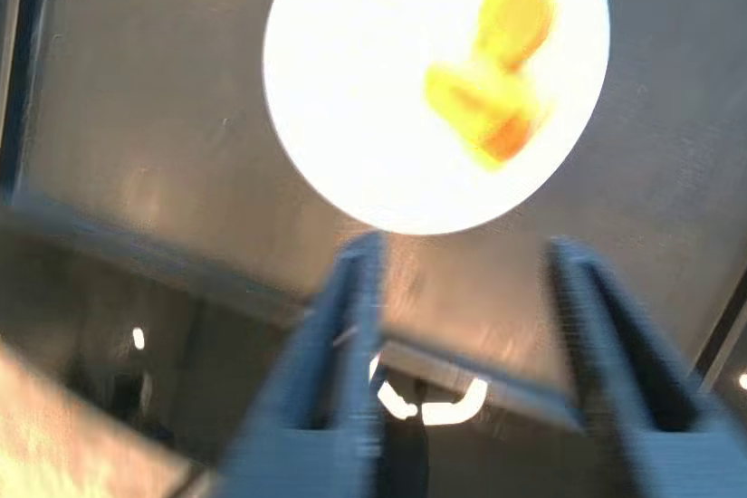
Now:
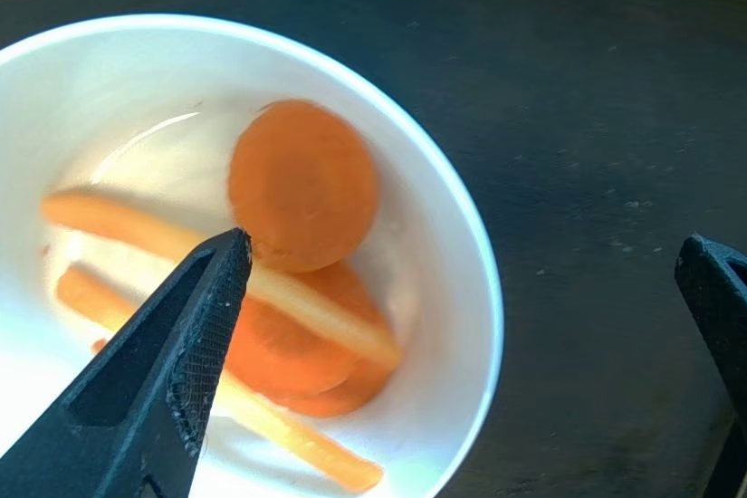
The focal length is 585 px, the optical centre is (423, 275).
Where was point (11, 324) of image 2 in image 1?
[309, 81]
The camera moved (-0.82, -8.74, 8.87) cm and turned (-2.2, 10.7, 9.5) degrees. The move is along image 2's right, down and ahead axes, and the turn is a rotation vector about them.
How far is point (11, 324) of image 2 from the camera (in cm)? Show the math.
Match in image 1: (309, 81)
Lens distortion: small
Without the rotation = (309, 81) rotated by (2.2, -10.7, -9.5) degrees = (152, 75)
Parallax in y = 75 - 324 = -249 px
Pixels from centre = 75 - 275 = -200 px
Depth = (focal length * move down - pixels from centre * move ahead) / parallax = (585 * (-8.74) - (-200) * 8.87) / (-249) = (-5112.9 - (-1774)) / (-249) = -3338.9 / (-249) = 13.4 cm
